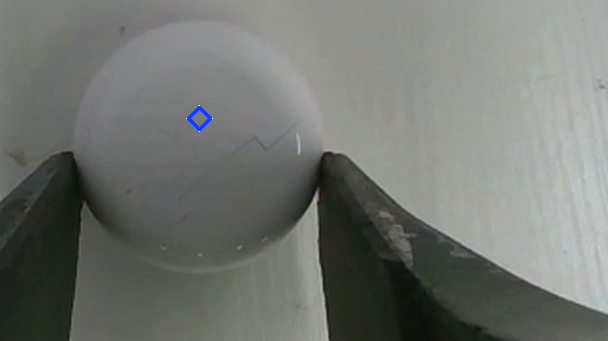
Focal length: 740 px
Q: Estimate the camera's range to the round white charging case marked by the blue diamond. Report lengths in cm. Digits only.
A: 13.3
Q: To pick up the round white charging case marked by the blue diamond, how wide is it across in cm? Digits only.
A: 4.7
